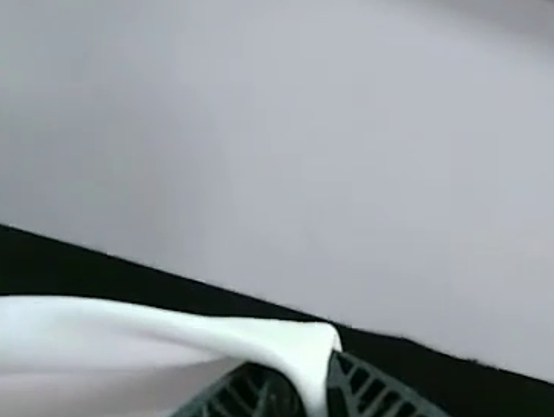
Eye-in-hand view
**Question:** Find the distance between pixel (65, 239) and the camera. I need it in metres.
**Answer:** Roughly 0.461 m

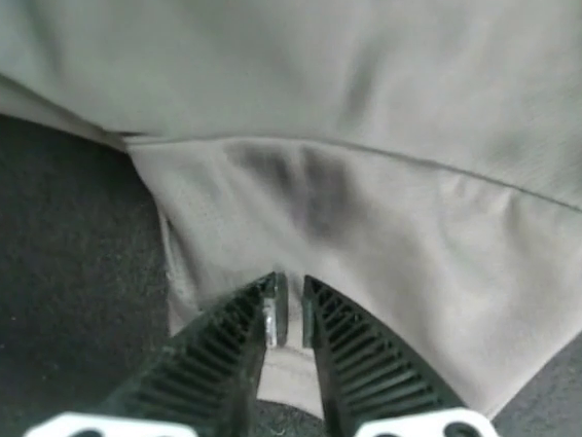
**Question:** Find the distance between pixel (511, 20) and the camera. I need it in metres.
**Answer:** Roughly 0.137 m

